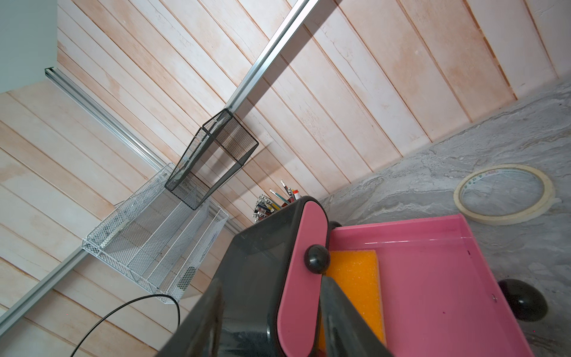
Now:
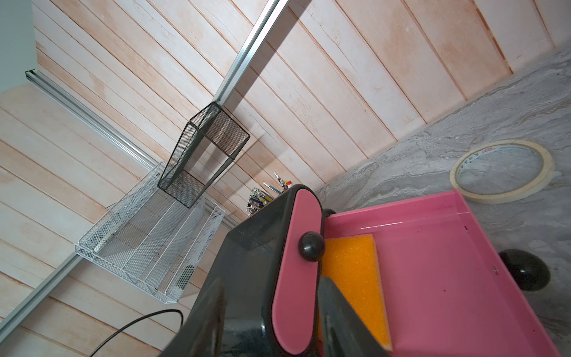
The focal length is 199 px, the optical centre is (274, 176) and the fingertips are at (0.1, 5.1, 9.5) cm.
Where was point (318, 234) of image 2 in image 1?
[324, 248]
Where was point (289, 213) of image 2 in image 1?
[296, 224]
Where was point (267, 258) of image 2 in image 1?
[275, 267]
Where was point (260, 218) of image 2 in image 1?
[266, 225]
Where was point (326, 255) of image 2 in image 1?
[329, 268]
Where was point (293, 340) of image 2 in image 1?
[295, 348]
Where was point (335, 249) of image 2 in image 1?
[338, 262]
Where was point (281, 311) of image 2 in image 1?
[285, 320]
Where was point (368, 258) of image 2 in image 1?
[370, 274]
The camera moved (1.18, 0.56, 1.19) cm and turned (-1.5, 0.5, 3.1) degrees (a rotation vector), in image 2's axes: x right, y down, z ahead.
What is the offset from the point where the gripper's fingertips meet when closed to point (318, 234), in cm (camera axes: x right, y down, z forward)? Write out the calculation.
Match in image 1: (324, 248)
Lens distortion: small
With the camera's turn undone = (324, 248) rotated by (1.5, -0.5, -3.1) degrees = (325, 239)
Shift in x = 325 - 318 = 7 px, too small to triangulate
Estimated depth ≈ 22.7 cm
Right of the camera ≈ 5.1 cm
Down from the camera ≈ 6.2 cm
From the fingertips = (right, down, depth) - fingertips = (5.1, 6.2, 22.7) - (0.1, 5.1, 9.5) = (5.0, 1.1, 13.2) cm
Would the fingertips close on that exact spot? no
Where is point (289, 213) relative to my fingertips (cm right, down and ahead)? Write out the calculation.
Match in image 1: (296, 224)
Lens distortion: small
With the camera's turn undone = (296, 224) rotated by (1.5, -0.5, -3.1) degrees = (297, 217)
Shift in x = 297 - 289 = 8 px, too small to triangulate
Estimated depth ≈ 25.7 cm
Right of the camera ≈ 1.9 cm
Down from the camera ≈ 4.4 cm
From the fingertips = (right, down, depth) - fingertips = (1.9, 4.4, 25.7) - (0.1, 5.1, 9.5) = (1.8, -0.7, 16.2) cm
Would the fingertips close on that exact spot? no
